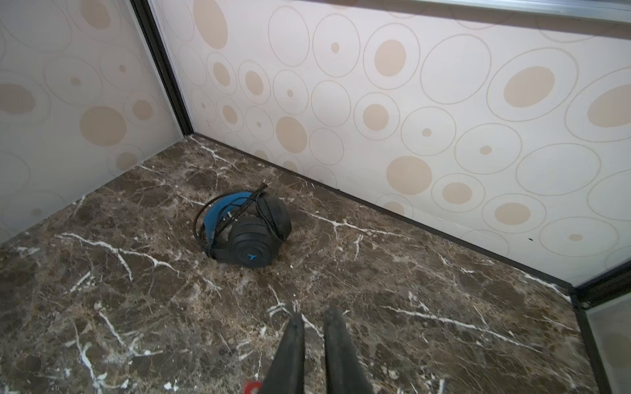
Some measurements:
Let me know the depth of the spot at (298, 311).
~40.9cm
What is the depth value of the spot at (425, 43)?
~37.8cm
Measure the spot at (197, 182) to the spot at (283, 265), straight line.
~35.2cm
